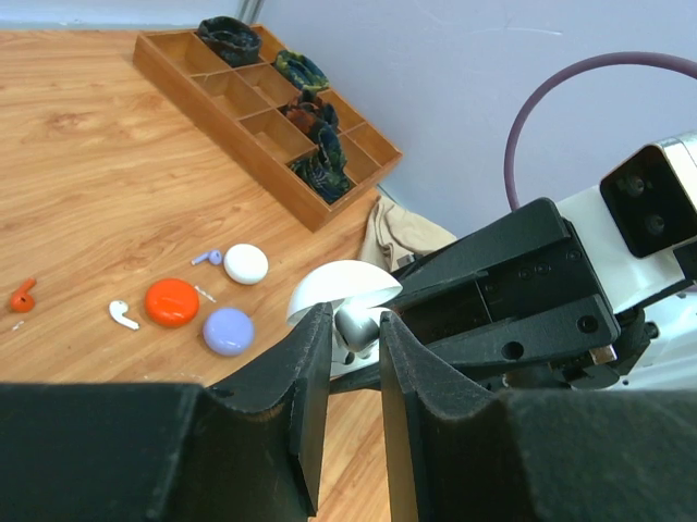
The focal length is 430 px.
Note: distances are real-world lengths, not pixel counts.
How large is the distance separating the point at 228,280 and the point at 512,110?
0.499m

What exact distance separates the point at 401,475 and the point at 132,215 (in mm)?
453

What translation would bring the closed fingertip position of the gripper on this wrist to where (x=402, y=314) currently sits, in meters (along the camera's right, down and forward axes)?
(0.027, 0.010, 0.090)

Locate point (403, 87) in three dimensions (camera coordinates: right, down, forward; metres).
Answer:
(0.083, -0.305, 0.728)

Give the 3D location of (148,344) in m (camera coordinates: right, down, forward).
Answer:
(-0.187, 0.072, 0.383)

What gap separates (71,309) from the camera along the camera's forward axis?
1.198 ft

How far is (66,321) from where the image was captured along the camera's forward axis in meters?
0.358

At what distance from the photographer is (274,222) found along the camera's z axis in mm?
556

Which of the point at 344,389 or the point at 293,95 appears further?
the point at 293,95

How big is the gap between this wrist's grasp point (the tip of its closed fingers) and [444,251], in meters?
0.066

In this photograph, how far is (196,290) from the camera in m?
0.440

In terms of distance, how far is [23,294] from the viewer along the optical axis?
0.345 meters

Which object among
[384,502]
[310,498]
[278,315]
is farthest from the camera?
[278,315]

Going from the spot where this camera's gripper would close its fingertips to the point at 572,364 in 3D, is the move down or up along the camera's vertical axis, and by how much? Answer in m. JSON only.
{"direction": "down", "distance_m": 0.052}

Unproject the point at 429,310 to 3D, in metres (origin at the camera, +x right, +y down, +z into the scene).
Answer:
(0.040, 0.025, 0.230)

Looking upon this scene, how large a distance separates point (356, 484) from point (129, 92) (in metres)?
0.548

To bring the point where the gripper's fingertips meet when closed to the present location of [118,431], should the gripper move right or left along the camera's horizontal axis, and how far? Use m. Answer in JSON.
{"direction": "left", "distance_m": 0.017}

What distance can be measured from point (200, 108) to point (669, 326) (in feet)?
1.853

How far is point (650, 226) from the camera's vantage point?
180 mm

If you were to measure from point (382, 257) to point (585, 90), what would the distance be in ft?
1.228

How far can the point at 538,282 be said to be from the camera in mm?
200

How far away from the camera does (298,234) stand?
0.566 m

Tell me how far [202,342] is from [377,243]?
11.53 inches

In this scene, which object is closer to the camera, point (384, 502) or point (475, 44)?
point (384, 502)

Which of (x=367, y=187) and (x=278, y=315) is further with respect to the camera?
(x=367, y=187)

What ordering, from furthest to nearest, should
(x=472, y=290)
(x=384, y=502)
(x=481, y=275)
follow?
(x=384, y=502) → (x=472, y=290) → (x=481, y=275)

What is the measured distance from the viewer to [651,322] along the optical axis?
0.994ft
